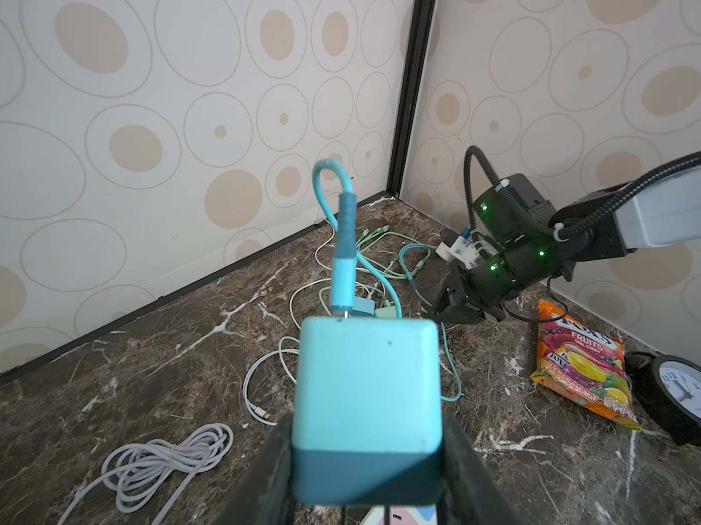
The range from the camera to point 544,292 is 0.546m.
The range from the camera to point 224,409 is 0.375m.
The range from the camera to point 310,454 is 0.076m.
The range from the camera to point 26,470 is 0.326m.
